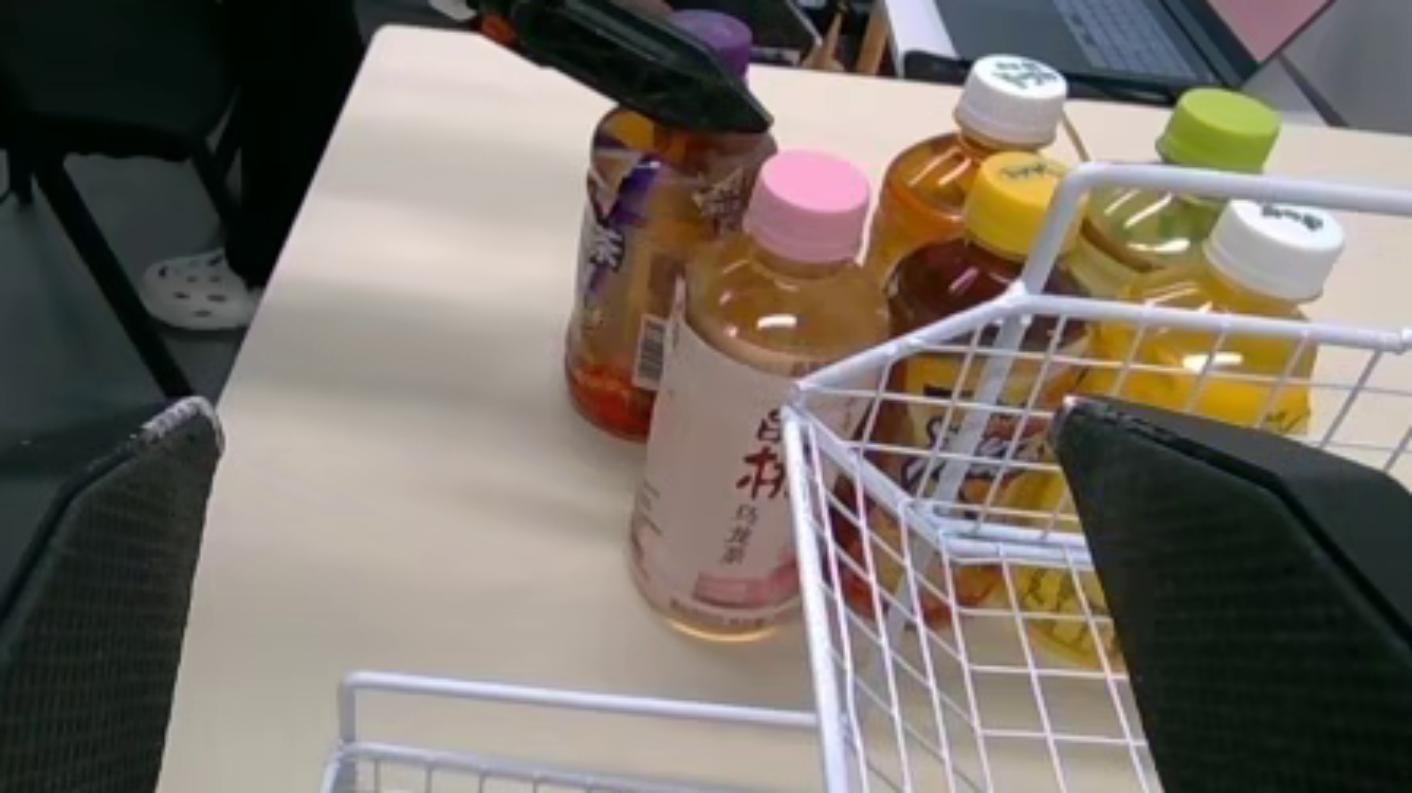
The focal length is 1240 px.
Sweeping across the image from its right edge, which of the white cap at [1267, 249] or the pink cap at [810, 204] would the gripper draw level with first?
Answer:
the white cap
Hit the white cap at [1267, 249] sideways toward the farthest side edge of the frame. Which way is that, left or right?
Answer:
left
